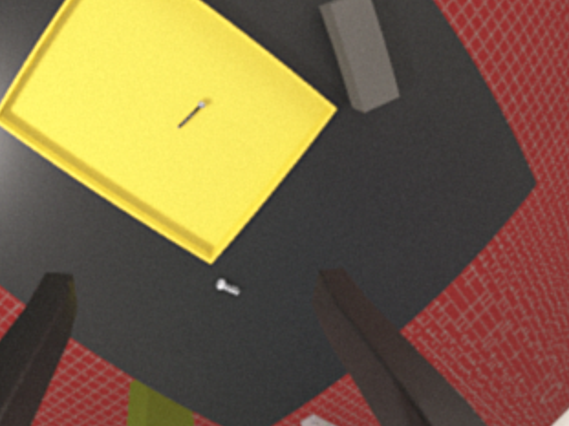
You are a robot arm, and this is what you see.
Q1. Give me the range from the camera to the tray at (138, 97). Give it in cm. Format: JSON
A1. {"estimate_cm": 34.2}

Q2. Is the surface at (321, 238) nearer to the point the photo was taken from than the block at (361, 50)? Format: JSON
A2. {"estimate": false}

Q3. What's the camera depth reading for the surface at (381, 4)? Give it in cm. Format: JSON
A3. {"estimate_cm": 37.1}

Q4. What distance separates the surface at (125, 180) from the camera? Give it in cm. Format: JSON
A4. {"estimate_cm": 37.0}

Q5. Distance of the surface at (200, 423) from the lens? Give it in cm. Format: JSON
A5. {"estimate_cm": 182.7}

